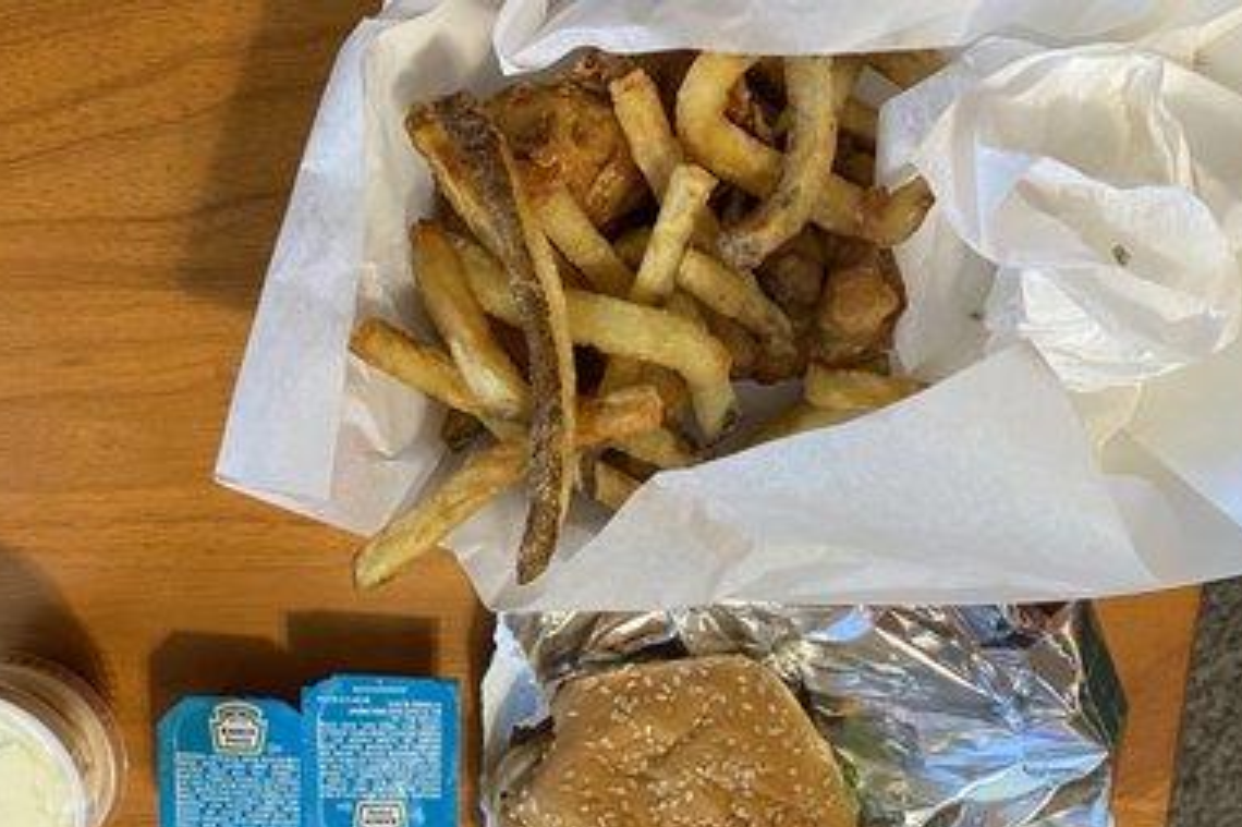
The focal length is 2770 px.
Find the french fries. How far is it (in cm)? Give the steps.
Location: (638, 276)
Endpoints: (357, 557), (939, 60)
Apparent size = sqrt((939 - 357)^2 + (557 - 60)^2) = 765 px
Real size ≈ 21.3 cm
Depth = focal length * real size / apparent size = 2770 * 21.3 / 765 = 77.1 cm
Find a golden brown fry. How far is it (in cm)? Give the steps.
Location: (534, 299)
Endpoints: (462, 96), (547, 563)
Apparent size = sqrt((547 - 462)^2 + (563 - 96)^2) = 475 px
Real size ≈ 12.7 cm
Depth = focal length * real size / apparent size = 2770 * 12.7 / 475 = 74.1 cm
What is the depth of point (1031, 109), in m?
0.75
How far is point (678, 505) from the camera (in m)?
0.77
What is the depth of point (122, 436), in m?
0.84
